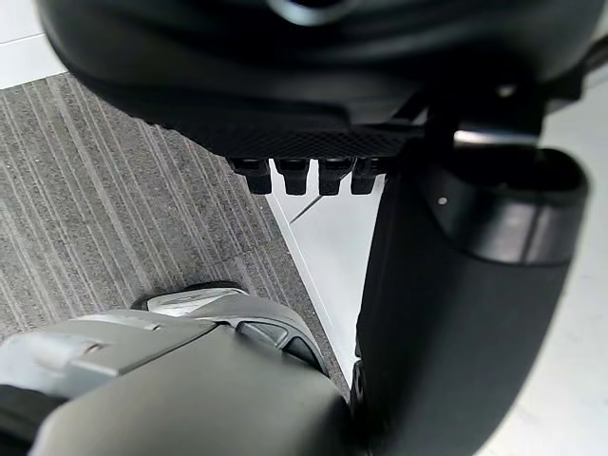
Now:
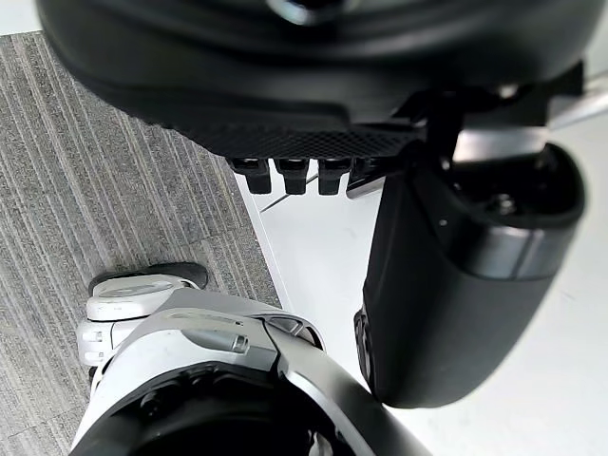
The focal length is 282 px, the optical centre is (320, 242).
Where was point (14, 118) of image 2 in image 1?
[54, 155]
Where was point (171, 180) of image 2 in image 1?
[201, 199]
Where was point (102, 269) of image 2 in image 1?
[141, 292]
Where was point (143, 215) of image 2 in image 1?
[178, 236]
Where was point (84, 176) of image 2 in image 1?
[120, 203]
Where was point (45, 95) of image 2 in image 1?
[80, 130]
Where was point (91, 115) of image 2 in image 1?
[123, 145]
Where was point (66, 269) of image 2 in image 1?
[109, 295]
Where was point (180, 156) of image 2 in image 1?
[208, 175]
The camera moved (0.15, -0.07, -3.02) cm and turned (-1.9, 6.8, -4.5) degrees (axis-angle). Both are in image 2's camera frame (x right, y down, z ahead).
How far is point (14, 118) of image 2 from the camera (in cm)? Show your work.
In image 1: (54, 155)
Lens distortion: too large to triangulate
Depth ≈ 46.8 cm
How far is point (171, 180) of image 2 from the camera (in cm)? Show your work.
In image 1: (201, 199)
Lens distortion: small
With the camera's turn undone = (201, 199) rotated by (1.9, -6.8, 4.5) degrees = (163, 175)
Disparity in x = 163 - 171 = -8 px, too small to triangulate
Depth ≈ 54.9 cm
